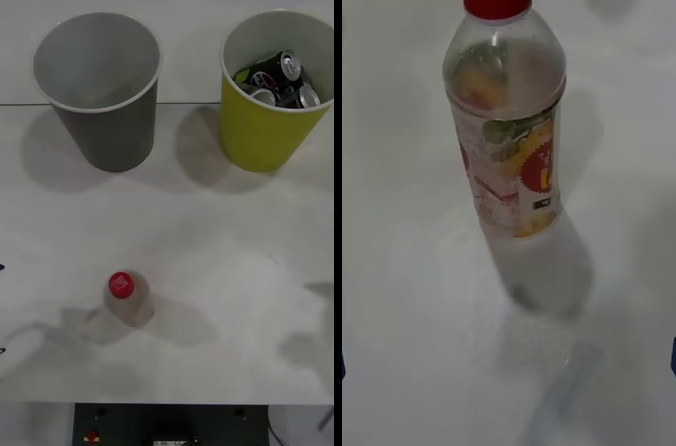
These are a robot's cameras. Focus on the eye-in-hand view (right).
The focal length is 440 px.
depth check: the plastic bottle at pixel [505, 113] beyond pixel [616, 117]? no
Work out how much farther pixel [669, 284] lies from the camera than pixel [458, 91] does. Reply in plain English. Pixel [669, 284] sits 10.1cm further back.
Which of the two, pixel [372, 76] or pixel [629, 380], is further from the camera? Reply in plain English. It would be pixel [372, 76].
